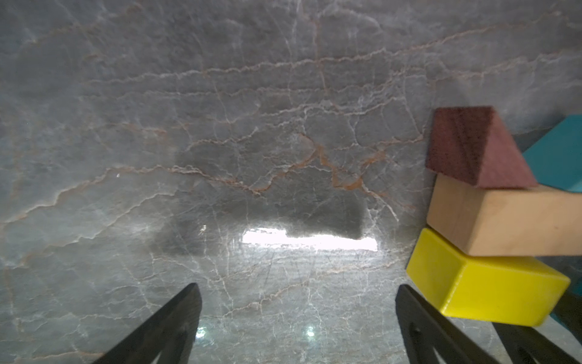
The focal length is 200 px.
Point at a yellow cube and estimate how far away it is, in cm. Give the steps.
Pixel: (506, 290)
Edges: (475, 319), (493, 256)
Size in pixels = sqrt((493 - 475)^2 + (319 - 256)^2) = 66 px
Real size ≈ 3.1 cm
Distance from the camera = focal length * real size / size in pixels = 200 * 3.1 / 66 = 9.4 cm
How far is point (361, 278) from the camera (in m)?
0.123
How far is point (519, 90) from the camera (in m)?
0.098
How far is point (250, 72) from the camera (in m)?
0.088
